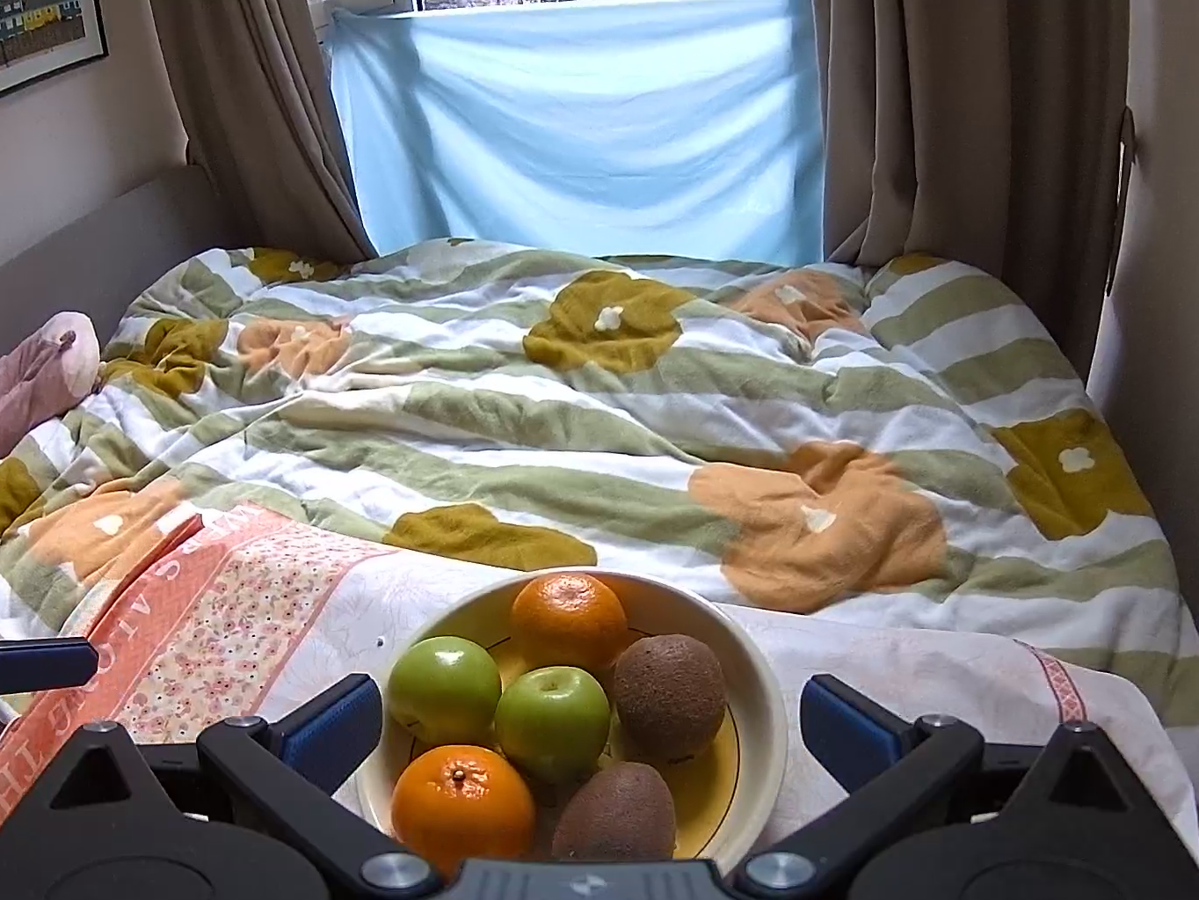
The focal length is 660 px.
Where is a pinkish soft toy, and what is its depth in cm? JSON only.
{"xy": [46, 375], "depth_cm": 84.8}
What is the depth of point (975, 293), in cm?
86.0
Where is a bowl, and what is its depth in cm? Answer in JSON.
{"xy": [724, 792], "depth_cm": 28.3}
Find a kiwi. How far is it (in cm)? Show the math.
Location: (671, 692)
Edges: (616, 710), (723, 683)
Size in the image = √((723 - 616)² + (710 - 683)²) = 110 px
Physical size ≈ 5.1 cm
Depth = focal length × physical size / size in the image = 660 × 5.1 / 110 = 30.6 cm
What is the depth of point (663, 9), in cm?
106.5
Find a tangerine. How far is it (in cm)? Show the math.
Location: (568, 617)
Edges: (510, 617), (627, 624)
Size in the image = √((627 - 510)² + (624 - 617)²) = 117 px
Physical size ≈ 5.9 cm
Depth = focal length × physical size / size in the image = 660 × 5.9 / 117 = 33.3 cm
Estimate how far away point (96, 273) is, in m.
1.079
